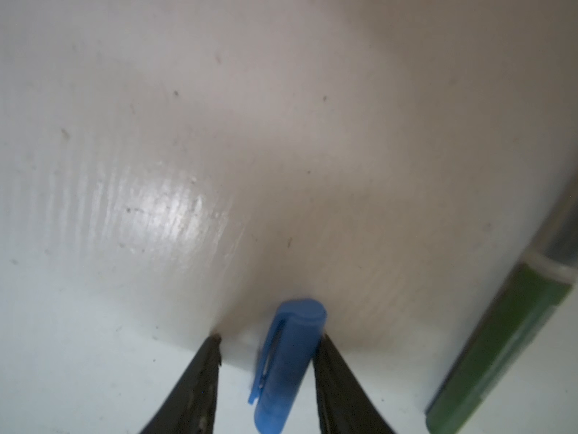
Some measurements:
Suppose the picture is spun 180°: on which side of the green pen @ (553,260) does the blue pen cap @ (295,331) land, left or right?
Right.
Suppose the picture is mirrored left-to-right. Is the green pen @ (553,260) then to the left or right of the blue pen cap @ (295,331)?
Left.
